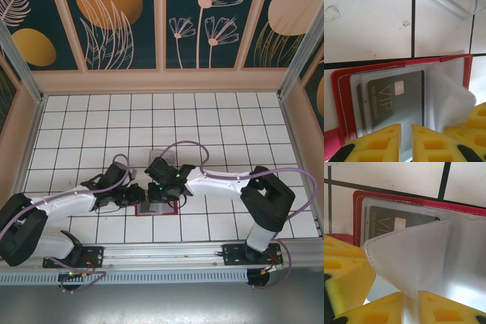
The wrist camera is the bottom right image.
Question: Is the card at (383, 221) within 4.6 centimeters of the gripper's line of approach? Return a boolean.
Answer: True

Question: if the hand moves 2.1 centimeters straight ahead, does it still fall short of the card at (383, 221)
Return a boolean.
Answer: True

